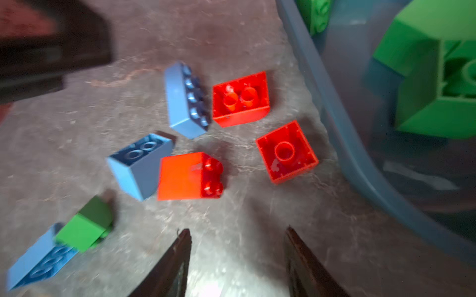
[INFO] horizontal and vertical end effector correction for the red lego seen at column 290, row 158: 4 cm to the right, then 3 cm up
[INFO] left/right shift for the green brick seen at column 88, row 227: 14 cm to the left
[INFO] end effector advance needed to reach the green brick seen at column 88, row 227: 5 cm
